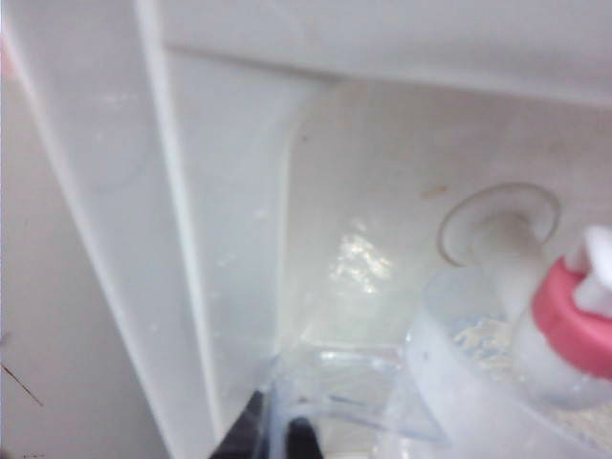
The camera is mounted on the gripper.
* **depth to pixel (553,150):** 124 millimetres.
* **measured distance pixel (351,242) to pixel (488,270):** 41 millimetres.
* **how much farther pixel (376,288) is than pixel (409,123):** 26 millimetres.
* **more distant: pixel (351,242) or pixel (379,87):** Pixel (351,242).
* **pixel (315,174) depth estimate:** 127 millimetres.
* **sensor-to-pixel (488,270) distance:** 125 millimetres.
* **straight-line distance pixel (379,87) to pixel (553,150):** 54 millimetres.
